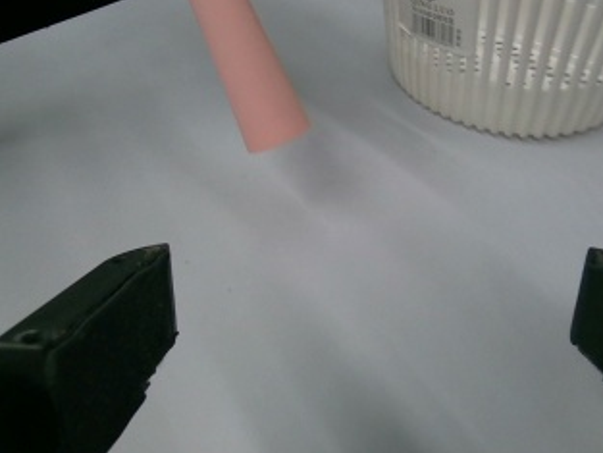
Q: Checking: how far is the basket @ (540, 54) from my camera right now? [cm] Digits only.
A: 17.3
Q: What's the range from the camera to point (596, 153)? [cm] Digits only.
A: 19.6
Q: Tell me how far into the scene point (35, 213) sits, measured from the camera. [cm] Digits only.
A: 25.0
